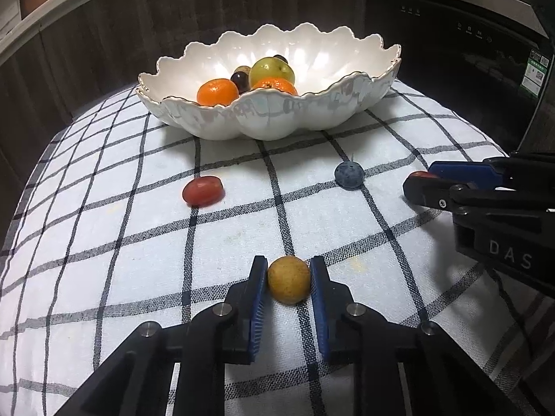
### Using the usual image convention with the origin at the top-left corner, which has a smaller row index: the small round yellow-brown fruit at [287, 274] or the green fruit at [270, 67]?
the green fruit

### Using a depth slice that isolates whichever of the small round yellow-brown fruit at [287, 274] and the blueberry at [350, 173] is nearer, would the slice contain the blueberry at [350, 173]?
no

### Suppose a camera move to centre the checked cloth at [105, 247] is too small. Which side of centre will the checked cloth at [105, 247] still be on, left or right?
left

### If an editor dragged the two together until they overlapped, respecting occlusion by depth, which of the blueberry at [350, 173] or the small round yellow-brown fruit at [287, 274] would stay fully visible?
the small round yellow-brown fruit

